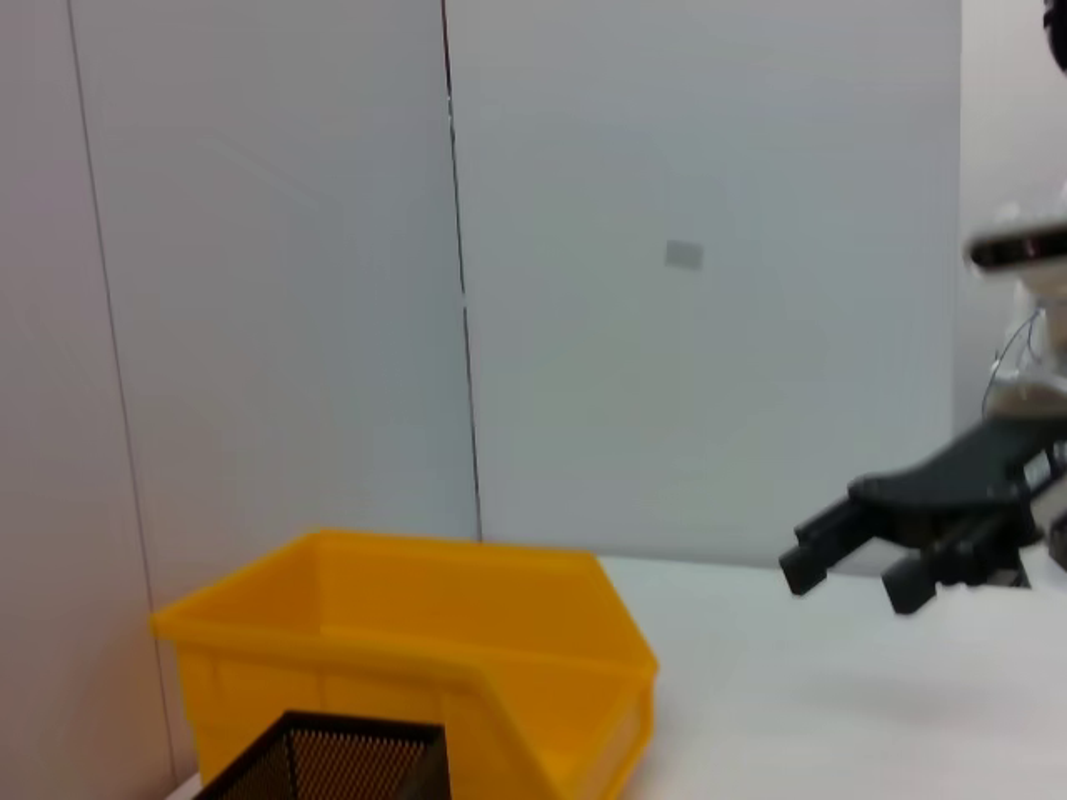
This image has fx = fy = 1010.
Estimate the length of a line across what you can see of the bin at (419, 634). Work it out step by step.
Physical size ≈ 24.1 cm
Edges: (176, 649), (652, 684)
Apparent size = √((652 - 176)² + (684 - 649)²) = 477 px
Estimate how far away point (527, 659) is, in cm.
56.7
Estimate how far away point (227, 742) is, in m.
0.507
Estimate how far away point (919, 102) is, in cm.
74.7
